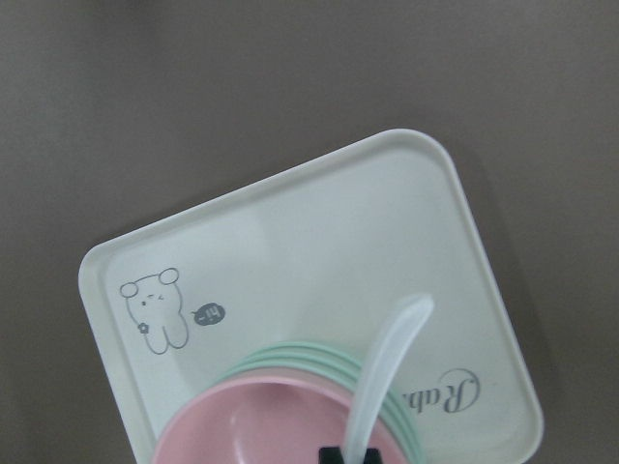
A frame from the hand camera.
Operator: I need to know if the point at 26,48 is closer than 10 in to the camera. (yes/no)
Robot: no
Operator: Is it the point at 221,136 or the point at 35,376 that's closer to the camera?
Robot: point at 221,136
Operator: In three-dimensional space, how far apart are the point at 244,425 and the point at 26,48? Measure in inches. Just the number.
Robot: 14.0
